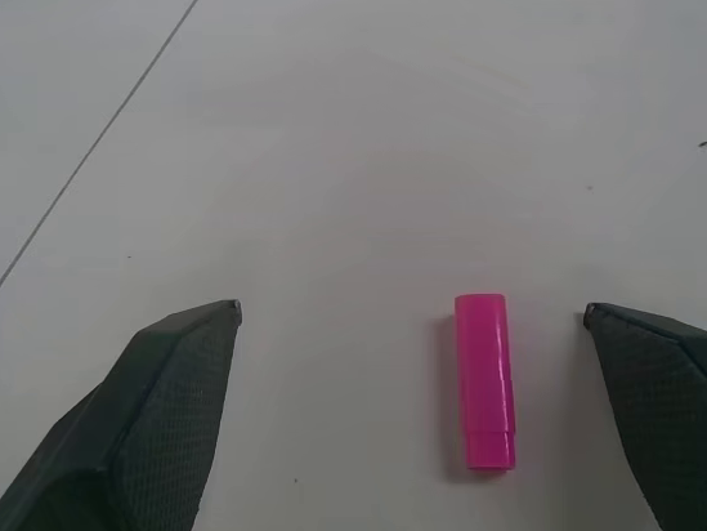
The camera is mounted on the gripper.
Operator: So how far away from us is the spot at pixel (182, 436) in this picture in metres? A rough figure will do. Leave out the unit.
Robot: 0.07
Operator: For this image, determine the depth of the spot at pixel (641, 388). Give it in metres. A rough figure will do. Leave out the unit.
Robot: 0.08
Operator: Range to the spot at pixel (439, 530) in metres? A rough figure will do. Leave out the unit.
Robot: 0.09
Operator: Tell me the depth offset from the spot at pixel (169, 514) to the spot at pixel (381, 419). Give it in metres. A rough figure will do. Leave out the unit.
Robot: 0.03
Operator: Say the depth of the spot at pixel (133, 348). Give it in metres. A rough figure will do. Leave out the unit.
Robot: 0.07
Operator: How far does the camera sit from the spot at pixel (429, 530) in metres? A rough figure will do. Leave out the unit.
Robot: 0.09
Operator: Distance, the spot at pixel (439, 530) to the spot at pixel (169, 514) in metres? A rough figure will do. Leave out the unit.
Robot: 0.05
Operator: Checking: how far is the spot at pixel (381, 419) from the spot at pixel (641, 388) in metres? A rough figure will do. Leave out the unit.
Robot: 0.05
